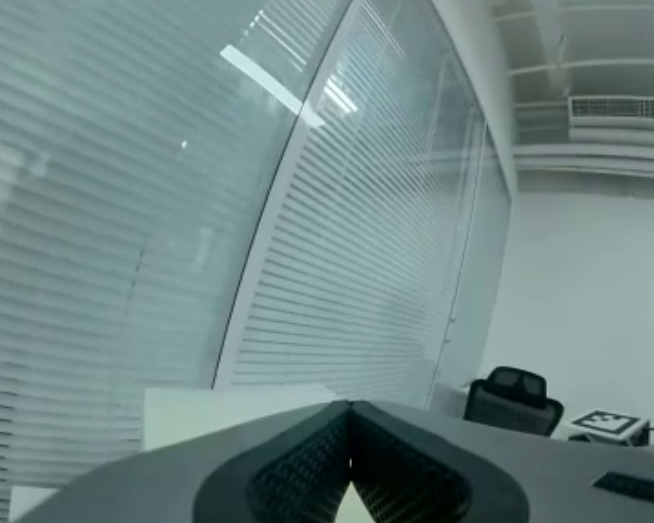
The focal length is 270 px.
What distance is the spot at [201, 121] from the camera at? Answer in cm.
38.7
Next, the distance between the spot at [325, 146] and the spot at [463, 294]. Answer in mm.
1099
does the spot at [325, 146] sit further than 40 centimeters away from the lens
yes
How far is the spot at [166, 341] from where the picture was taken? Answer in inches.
15.2
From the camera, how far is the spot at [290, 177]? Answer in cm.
50.5
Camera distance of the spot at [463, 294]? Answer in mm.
1305
